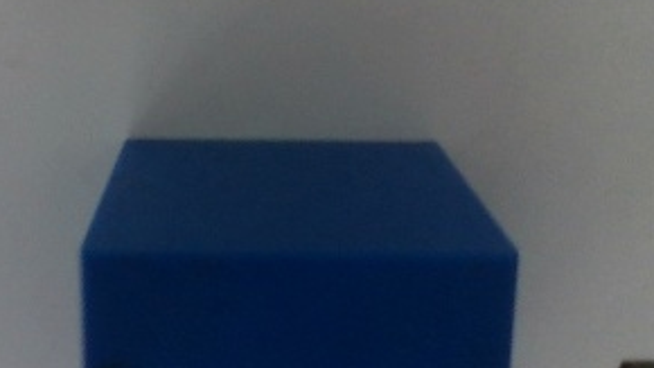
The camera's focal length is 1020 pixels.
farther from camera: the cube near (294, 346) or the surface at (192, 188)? the surface at (192, 188)
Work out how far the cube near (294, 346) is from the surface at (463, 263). approx. 2.4 centimetres
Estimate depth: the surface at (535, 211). approx. 17.0 centimetres
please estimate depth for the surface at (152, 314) approx. 11.5 centimetres
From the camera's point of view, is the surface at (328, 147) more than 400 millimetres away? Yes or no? no
